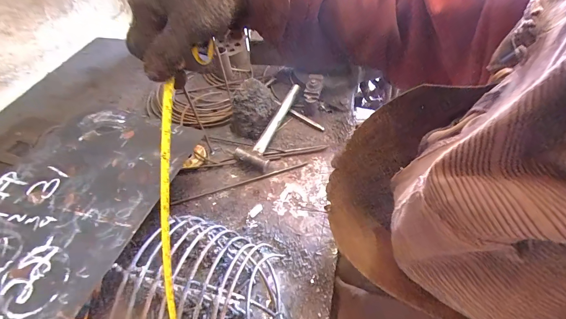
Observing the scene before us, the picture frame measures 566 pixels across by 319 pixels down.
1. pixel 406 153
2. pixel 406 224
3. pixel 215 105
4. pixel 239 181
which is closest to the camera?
pixel 406 224

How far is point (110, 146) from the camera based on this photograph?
510 millimetres

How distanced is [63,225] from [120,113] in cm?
23.8

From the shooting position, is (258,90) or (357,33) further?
(258,90)

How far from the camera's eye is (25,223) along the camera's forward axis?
40.5cm

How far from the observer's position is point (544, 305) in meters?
0.106

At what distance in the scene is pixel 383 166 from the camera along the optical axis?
0.289 m

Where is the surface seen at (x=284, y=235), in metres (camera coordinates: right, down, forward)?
(0.003, 0.133, 0.499)

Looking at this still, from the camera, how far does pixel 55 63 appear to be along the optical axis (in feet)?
2.746

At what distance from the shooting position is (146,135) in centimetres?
52.8

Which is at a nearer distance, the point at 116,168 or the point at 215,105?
the point at 116,168

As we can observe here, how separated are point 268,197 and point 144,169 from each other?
8.90 inches

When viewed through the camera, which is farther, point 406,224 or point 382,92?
point 382,92

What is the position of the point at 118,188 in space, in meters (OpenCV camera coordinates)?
(-0.259, 0.046, 0.449)

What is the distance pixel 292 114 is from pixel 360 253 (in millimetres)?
491

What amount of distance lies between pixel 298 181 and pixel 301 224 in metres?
0.095

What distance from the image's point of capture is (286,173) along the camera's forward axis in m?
0.587

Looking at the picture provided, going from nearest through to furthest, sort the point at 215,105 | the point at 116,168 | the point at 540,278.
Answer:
the point at 540,278 → the point at 116,168 → the point at 215,105

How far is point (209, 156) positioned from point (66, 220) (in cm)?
27.1

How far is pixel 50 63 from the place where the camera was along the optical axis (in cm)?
82.2

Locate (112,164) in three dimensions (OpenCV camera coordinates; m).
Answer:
(-0.289, 0.008, 0.485)

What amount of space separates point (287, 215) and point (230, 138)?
0.247 meters

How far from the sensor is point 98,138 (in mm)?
518
